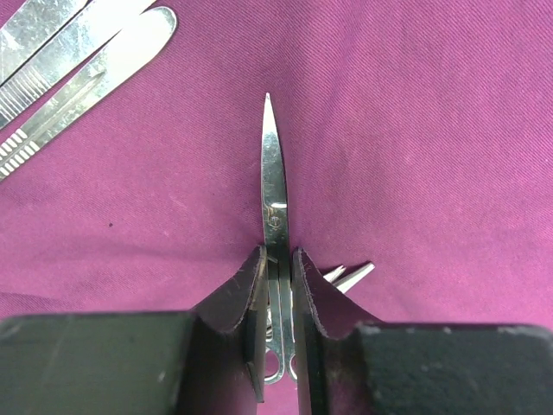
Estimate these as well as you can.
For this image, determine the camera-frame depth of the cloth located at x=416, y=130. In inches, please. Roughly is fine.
It's roughly 5 in from the lens.
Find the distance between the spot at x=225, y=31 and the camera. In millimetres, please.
I'd estimate 109 mm.
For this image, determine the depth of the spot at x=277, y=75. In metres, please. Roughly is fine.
Estimated at 0.12 m.
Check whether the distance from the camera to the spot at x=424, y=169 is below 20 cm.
yes
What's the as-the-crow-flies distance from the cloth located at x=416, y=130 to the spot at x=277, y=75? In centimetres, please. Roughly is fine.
Around 5 cm, point to point.
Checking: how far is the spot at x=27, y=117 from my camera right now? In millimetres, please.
The spot at x=27, y=117 sits about 122 mm away.
